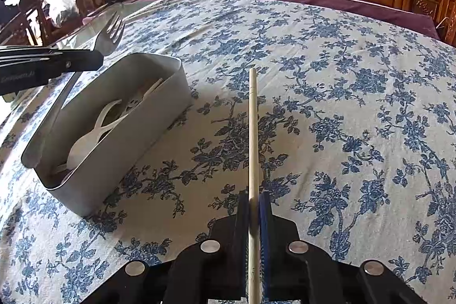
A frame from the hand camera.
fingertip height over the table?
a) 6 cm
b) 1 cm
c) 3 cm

a

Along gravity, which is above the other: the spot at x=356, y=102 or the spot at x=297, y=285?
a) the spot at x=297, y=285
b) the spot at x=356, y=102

a

